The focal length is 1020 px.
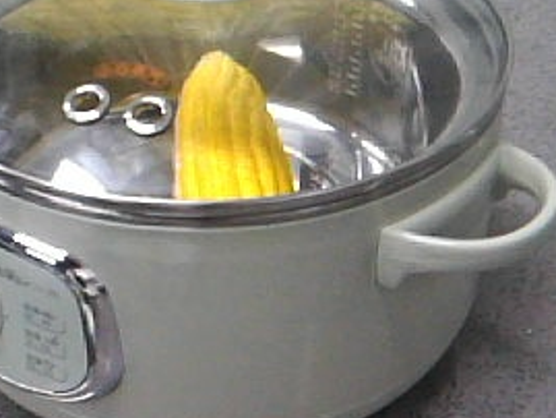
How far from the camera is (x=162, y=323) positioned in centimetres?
33.7

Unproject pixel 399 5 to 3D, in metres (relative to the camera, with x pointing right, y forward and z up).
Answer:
(0.050, 0.435, 0.084)

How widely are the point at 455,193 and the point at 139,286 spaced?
0.373 ft

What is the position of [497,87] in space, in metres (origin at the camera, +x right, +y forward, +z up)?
(0.078, 0.374, 0.043)

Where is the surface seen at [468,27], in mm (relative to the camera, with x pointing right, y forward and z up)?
(75, 416, 71)

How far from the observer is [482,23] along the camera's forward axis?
41.3 centimetres

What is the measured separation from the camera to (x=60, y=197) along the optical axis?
0.321 m

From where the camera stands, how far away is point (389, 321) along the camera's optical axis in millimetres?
369

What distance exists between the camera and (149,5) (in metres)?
0.390

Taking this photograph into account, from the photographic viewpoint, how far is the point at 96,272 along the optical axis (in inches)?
12.92

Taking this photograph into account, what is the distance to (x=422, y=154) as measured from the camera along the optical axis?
1.130ft

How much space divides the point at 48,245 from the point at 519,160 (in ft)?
0.556

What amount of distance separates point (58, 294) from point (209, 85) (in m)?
0.108

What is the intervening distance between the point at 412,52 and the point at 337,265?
0.118 metres

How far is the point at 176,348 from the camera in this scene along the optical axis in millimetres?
344

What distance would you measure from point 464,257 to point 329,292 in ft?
0.149

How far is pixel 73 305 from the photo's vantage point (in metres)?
0.333
